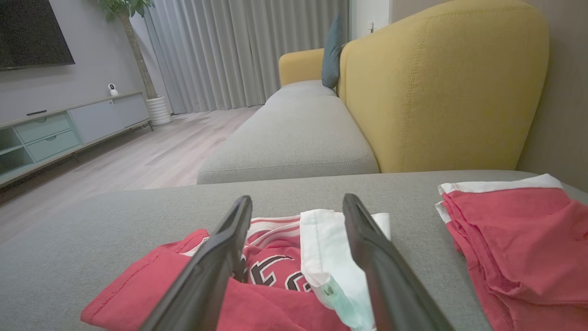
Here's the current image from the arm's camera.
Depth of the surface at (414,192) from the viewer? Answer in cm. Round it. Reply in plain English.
The surface at (414,192) is at a depth of 37 centimeters.
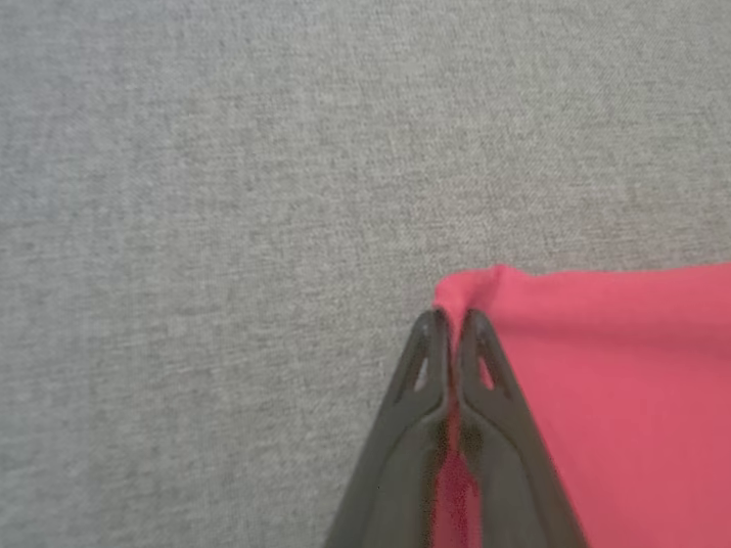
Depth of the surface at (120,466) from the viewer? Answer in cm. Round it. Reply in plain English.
The surface at (120,466) is at a depth of 10 centimeters.
